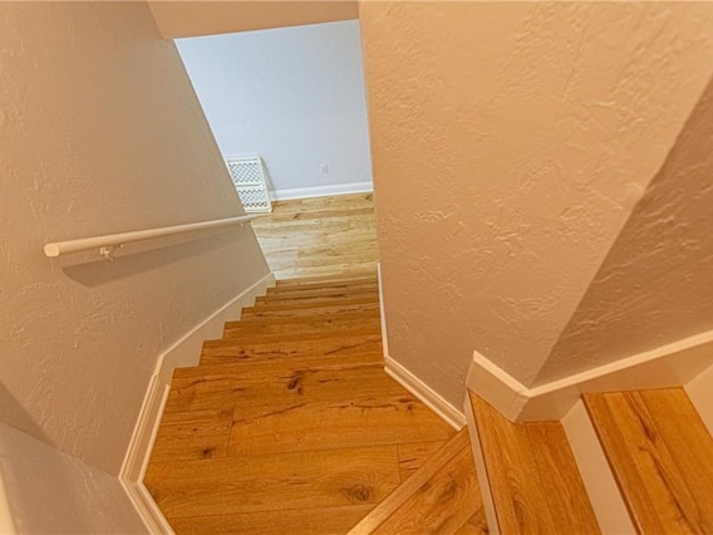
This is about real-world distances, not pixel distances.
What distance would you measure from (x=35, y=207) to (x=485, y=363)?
1.15 m

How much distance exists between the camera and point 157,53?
1.78 m

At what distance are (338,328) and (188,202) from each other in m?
0.95

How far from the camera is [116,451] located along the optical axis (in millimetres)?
1176

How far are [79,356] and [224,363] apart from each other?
717mm

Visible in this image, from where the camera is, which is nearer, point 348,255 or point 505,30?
point 505,30

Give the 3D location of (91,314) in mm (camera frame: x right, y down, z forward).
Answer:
(-727, 129, 1131)

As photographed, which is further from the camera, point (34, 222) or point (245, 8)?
point (245, 8)

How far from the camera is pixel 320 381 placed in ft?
5.00

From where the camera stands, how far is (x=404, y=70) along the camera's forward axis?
2.46ft

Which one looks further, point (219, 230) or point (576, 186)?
point (219, 230)

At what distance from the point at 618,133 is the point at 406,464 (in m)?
1.08

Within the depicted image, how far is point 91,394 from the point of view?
1097mm

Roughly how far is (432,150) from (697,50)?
1.43ft

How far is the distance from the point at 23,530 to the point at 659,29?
118 centimetres

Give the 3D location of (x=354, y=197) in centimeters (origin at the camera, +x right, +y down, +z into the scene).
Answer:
(-2, -88, 514)

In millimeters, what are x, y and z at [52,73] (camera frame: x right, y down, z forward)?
(-795, -507, 1081)

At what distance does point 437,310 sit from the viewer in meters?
1.10

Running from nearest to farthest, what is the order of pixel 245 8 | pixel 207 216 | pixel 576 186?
pixel 576 186 → pixel 245 8 → pixel 207 216

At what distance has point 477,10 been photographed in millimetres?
589

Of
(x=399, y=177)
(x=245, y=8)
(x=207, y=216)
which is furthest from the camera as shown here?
(x=207, y=216)

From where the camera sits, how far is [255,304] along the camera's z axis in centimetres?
301

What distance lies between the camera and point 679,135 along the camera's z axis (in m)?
0.46
